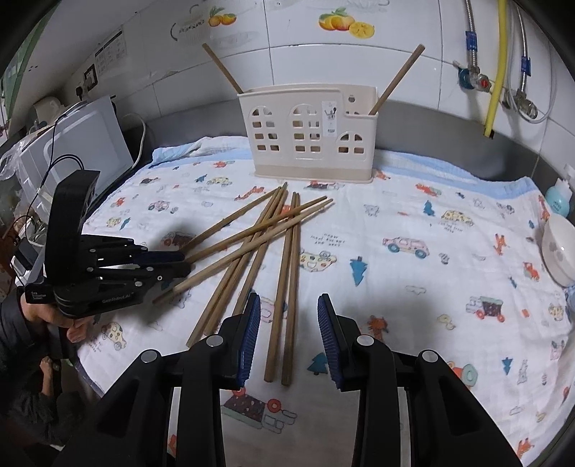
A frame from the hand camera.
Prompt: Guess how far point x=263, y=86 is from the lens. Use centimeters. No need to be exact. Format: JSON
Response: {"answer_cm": 36}

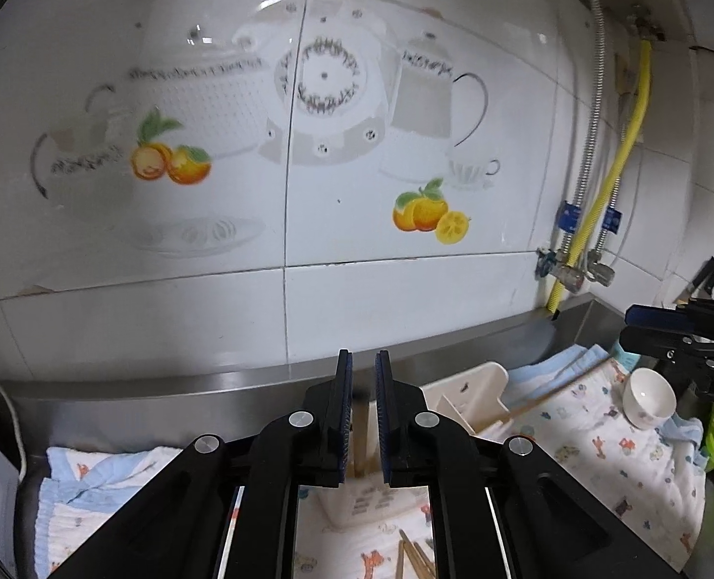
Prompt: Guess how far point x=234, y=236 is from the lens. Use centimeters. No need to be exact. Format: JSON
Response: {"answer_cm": 23}

